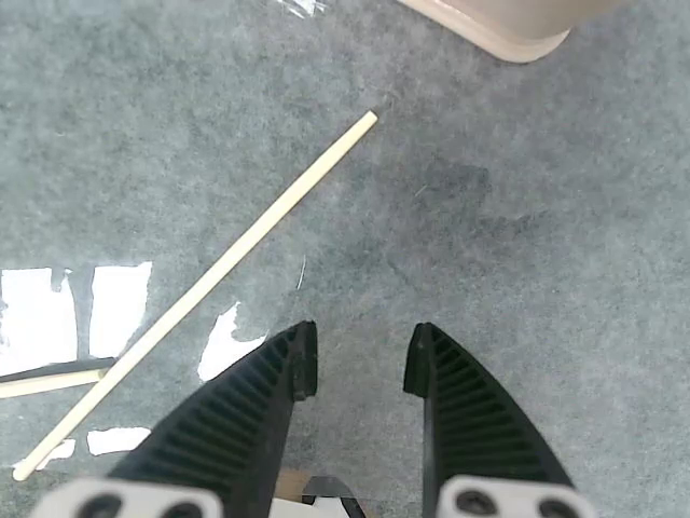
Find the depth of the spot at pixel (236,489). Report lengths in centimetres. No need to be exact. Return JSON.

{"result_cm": 8}

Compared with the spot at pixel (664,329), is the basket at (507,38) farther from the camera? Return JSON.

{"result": false}

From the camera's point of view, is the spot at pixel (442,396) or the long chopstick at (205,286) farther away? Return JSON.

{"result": "long chopstick at (205,286)"}

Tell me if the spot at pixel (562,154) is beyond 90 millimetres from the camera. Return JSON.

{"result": true}

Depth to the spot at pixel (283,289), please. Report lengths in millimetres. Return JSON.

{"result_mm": 188}

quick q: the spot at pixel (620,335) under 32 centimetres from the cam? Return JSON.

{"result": true}

